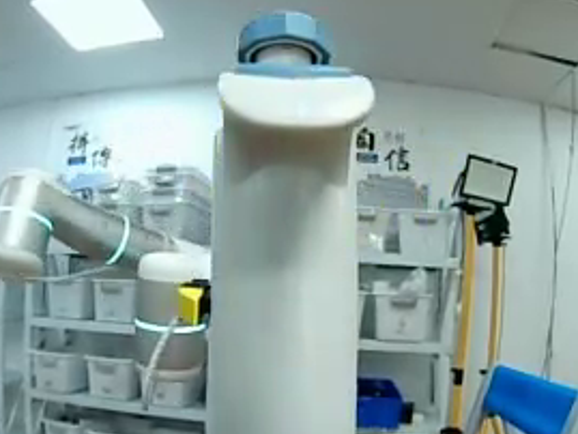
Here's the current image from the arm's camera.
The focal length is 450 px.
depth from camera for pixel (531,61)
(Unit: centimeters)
Pixel (531,61) sits about 239.1cm away.
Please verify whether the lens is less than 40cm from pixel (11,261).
No
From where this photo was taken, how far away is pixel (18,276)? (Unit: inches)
Approximately 27.2in.
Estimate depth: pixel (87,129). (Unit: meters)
Pixel (87,129) sits about 3.068m away.
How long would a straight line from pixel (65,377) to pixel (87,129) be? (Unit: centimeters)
That's roughly 178.1cm.
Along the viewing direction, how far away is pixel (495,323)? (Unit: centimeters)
It's roughly 217.2cm from the lens.
